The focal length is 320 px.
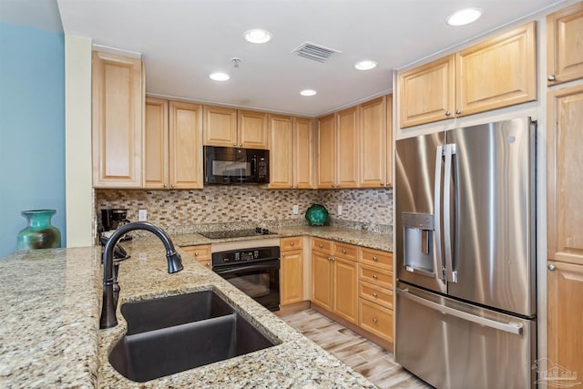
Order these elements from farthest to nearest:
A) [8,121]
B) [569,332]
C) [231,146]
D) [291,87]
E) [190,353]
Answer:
[231,146], [291,87], [8,121], [569,332], [190,353]

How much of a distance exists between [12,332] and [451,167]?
204 centimetres

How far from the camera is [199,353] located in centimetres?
118

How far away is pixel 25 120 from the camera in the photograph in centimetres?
211

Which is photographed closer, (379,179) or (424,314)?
(424,314)

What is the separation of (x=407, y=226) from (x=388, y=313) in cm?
86

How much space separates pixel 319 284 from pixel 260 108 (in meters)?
2.07

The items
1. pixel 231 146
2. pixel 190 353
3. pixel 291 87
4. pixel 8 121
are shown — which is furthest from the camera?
pixel 231 146

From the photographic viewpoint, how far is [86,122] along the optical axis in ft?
6.32

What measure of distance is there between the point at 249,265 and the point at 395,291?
1.46 meters

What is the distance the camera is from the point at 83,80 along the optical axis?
75.4 inches

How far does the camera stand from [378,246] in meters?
2.66

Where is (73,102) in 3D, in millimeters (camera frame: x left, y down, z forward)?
(1312, -553, 1895)

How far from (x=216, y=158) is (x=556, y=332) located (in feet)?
9.55

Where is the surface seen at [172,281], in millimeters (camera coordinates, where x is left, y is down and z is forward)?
(573, 422, 1520)

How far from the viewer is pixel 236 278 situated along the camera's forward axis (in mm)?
3119

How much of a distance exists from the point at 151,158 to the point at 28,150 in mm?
1010

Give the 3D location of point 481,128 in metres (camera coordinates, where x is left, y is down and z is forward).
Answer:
(-1.07, -0.37, 1.78)

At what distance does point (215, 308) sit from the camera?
1451mm

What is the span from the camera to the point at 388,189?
3.33 m

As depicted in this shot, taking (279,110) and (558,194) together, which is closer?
(558,194)

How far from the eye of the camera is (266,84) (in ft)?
9.06

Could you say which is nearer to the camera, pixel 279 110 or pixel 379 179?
pixel 379 179
